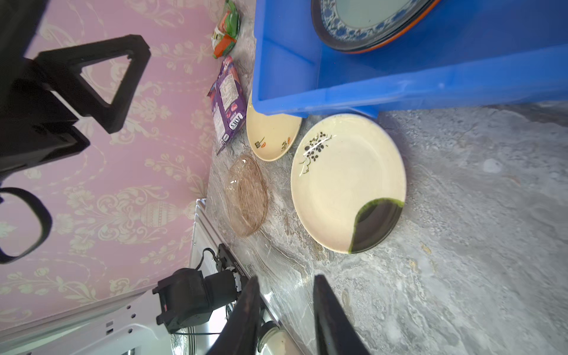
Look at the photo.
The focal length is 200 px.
sideways + vertical offset from gripper axis to the blue plastic bin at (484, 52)
Round it. 0.15 m to the right and 0.10 m up
Should the jaws be shifted right to match up with the cream floral plate at (348, 179)? Return a boolean. true
How far past the fingertips, in the pointing direction, is the blue plastic bin? Round it. 0.11 m
What is the depth value of the cream floral plate at (348, 179)? Round it. 0.24 m
